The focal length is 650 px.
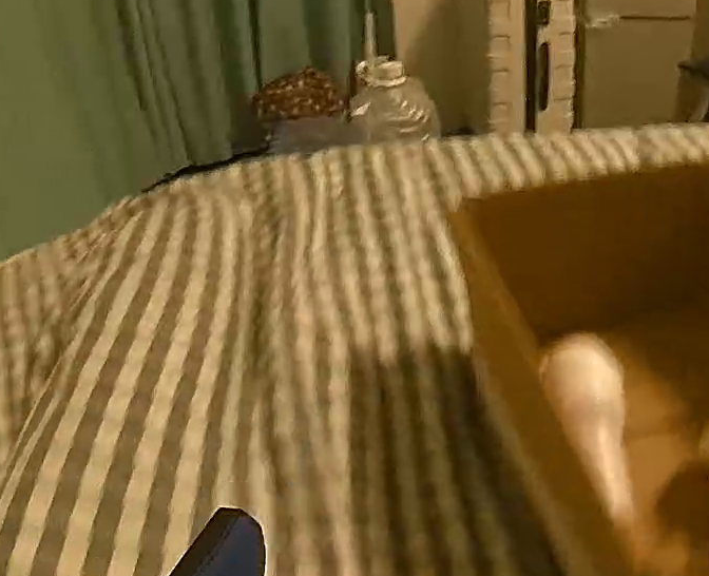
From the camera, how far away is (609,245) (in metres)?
0.35

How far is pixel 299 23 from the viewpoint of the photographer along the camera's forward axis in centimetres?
221.8

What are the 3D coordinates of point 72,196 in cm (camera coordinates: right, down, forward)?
(-67.9, -22.2, 143.9)

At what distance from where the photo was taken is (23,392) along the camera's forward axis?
1.210 ft

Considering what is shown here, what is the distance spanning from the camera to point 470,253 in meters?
0.30

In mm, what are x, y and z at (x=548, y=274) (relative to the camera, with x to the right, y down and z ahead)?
(108, -8, 354)

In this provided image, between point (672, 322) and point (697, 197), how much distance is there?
8.3 cm

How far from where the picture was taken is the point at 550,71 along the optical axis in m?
1.80

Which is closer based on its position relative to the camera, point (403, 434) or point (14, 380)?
point (403, 434)

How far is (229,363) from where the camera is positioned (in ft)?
1.09

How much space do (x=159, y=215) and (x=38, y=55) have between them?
1115 millimetres

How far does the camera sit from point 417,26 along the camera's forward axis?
2134 millimetres

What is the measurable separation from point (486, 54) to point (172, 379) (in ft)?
5.74

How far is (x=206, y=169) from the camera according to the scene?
2356mm

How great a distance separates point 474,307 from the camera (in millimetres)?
303

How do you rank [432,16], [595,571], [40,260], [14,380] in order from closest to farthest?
[595,571]
[14,380]
[40,260]
[432,16]

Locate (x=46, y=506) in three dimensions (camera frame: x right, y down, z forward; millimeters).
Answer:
(-120, 78, 217)

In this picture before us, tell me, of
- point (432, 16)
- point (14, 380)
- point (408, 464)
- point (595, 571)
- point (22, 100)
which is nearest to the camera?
point (595, 571)

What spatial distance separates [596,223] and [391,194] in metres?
0.19

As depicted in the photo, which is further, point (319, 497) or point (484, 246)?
point (484, 246)

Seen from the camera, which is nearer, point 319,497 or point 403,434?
point 319,497

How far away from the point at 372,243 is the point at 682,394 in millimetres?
227
